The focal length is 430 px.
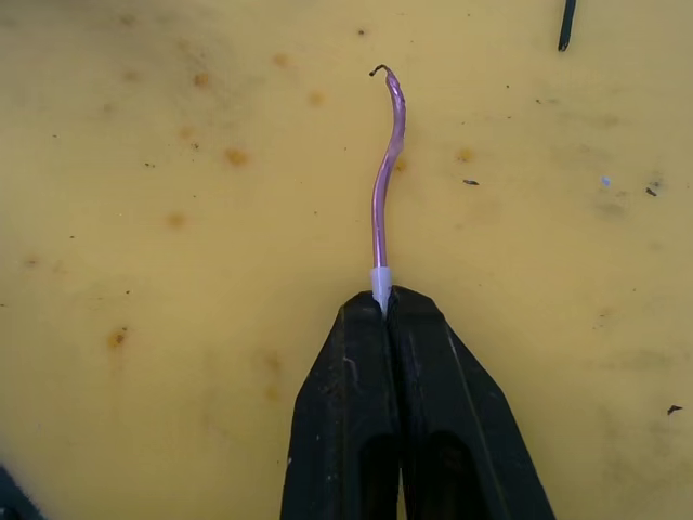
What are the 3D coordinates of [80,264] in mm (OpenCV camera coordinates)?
(-64, 2, 100)

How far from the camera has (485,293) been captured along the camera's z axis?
101mm

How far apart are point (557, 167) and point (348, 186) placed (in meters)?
0.059

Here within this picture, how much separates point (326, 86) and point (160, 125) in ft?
0.160

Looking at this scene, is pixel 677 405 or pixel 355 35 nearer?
pixel 677 405

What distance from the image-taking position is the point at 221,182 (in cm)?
11.0

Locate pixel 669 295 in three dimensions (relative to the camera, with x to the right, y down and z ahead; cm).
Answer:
(7.9, 0.9, 10.3)

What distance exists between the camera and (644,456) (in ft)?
0.291

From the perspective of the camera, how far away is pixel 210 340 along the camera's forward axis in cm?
9.4

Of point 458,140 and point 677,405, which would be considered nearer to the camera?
point 677,405

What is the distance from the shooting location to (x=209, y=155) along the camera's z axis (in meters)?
0.114

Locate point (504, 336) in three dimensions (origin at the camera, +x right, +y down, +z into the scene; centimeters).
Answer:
(3.6, 1.8, 9.7)

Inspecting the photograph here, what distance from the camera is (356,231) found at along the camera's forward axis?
10.6cm

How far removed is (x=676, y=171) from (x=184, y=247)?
0.443 feet

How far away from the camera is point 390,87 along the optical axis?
12.6 cm

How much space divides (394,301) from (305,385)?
2.8cm

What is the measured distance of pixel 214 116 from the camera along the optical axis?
11.9cm

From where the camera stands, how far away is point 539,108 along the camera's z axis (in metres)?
0.125

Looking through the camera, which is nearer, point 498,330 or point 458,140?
point 498,330

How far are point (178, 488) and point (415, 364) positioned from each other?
54 millimetres

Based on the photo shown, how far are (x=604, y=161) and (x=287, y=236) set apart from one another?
91 mm

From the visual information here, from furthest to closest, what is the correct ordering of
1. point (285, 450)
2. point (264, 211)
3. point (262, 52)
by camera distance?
point (262, 52), point (264, 211), point (285, 450)

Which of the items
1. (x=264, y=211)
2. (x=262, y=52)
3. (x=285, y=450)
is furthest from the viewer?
(x=262, y=52)
